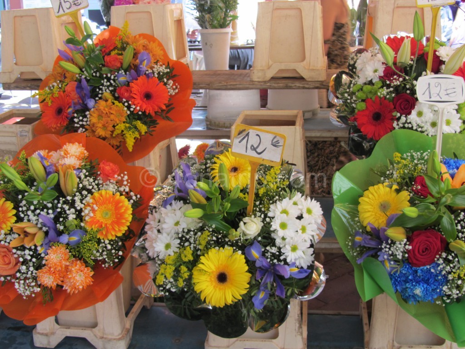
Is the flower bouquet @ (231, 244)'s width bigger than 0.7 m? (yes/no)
no
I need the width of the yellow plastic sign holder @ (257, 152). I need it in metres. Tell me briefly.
That'd be about 0.09 m.
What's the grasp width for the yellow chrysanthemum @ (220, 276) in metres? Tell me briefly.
Somewhere near 0.10 m.
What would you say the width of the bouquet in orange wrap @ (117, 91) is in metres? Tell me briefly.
Probably around 0.34 m.
